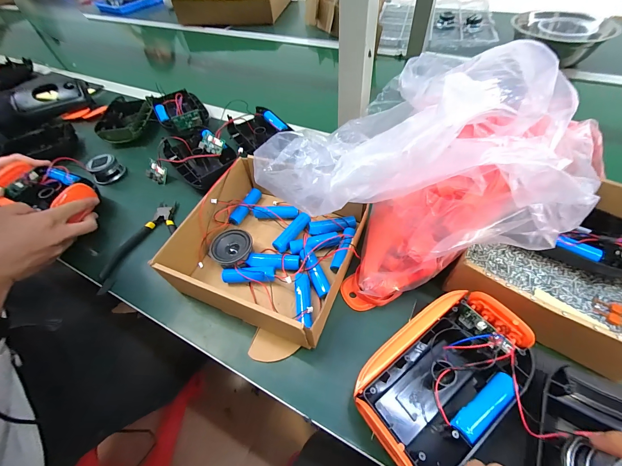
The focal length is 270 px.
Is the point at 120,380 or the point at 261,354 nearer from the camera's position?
the point at 261,354

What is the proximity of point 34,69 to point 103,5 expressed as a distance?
2.573 ft

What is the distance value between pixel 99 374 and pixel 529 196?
2.081 ft

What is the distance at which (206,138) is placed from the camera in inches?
19.44

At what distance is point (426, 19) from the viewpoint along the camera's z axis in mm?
673

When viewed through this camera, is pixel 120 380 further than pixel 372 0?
Yes

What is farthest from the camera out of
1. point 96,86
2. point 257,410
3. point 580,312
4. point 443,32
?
point 257,410

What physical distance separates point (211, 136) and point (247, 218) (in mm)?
184

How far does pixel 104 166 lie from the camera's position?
0.496m

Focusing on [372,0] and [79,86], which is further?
[79,86]

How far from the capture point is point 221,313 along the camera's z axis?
13.60 inches

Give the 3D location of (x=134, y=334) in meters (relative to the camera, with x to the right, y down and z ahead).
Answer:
(-0.295, 0.169, 0.457)

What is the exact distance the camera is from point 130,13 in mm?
1298

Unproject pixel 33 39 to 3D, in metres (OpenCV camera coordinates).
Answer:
(-1.613, -1.124, 1.594)

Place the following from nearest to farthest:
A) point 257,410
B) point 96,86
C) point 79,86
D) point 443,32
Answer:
point 79,86, point 96,86, point 443,32, point 257,410

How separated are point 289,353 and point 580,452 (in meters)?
0.249

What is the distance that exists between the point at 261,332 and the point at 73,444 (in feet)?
1.401

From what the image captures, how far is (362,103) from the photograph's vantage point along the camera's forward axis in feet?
1.420

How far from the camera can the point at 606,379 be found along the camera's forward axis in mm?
265

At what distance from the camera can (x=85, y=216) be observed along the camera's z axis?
431mm

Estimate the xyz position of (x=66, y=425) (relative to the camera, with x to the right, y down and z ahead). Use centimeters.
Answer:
(-38.7, 30.6, 43.4)

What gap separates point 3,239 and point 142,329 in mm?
225

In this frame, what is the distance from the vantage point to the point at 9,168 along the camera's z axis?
0.454 metres
